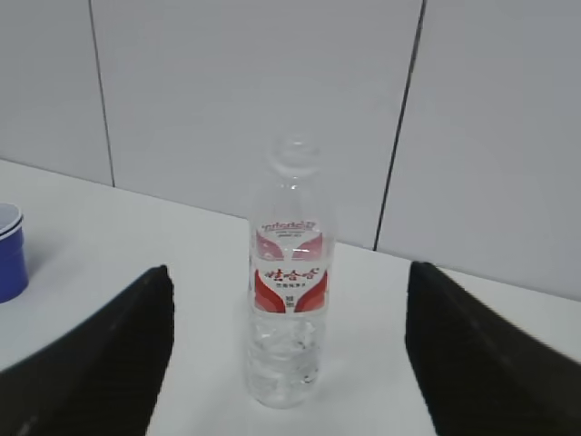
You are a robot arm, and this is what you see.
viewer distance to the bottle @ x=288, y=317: 31.6cm.
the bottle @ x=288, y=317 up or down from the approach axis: Down.
